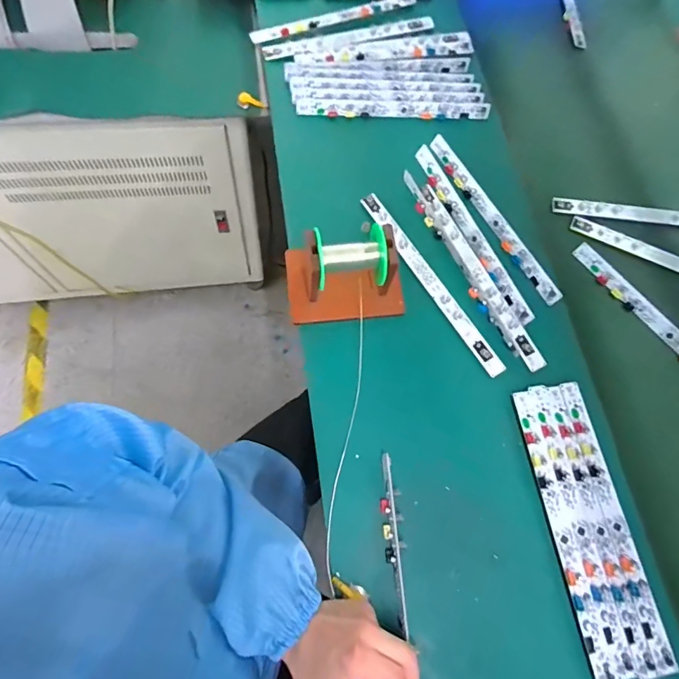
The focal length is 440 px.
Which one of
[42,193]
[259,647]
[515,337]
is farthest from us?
[42,193]

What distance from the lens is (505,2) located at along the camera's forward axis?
0.799m

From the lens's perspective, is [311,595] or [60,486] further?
[311,595]

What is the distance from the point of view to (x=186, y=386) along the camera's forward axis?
1.271 m

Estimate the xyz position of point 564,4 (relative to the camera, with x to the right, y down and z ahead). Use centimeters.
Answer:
(40.7, -60.5, 78.7)

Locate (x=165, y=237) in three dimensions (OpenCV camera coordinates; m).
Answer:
(-0.402, -0.235, 1.007)

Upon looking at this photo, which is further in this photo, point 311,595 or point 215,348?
point 215,348

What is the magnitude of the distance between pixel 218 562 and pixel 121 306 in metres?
0.992

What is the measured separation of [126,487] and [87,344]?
1.012 meters

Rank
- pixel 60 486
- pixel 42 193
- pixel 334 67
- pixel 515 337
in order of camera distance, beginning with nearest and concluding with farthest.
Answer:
1. pixel 60 486
2. pixel 515 337
3. pixel 334 67
4. pixel 42 193

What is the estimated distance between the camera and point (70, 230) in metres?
0.929

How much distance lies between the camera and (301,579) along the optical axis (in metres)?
0.400

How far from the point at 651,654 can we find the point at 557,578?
0.102 metres

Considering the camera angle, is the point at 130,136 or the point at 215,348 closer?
the point at 130,136

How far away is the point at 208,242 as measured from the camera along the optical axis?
1048mm

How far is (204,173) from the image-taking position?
83.8 cm

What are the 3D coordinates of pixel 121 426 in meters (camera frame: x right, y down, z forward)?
(-0.194, 0.077, 0.387)

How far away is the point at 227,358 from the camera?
1297 millimetres

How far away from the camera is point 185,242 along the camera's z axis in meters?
1.037

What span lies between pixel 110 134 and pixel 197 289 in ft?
1.871

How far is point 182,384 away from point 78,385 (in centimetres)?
26.5

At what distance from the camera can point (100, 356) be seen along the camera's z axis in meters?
1.192

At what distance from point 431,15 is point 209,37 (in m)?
0.379
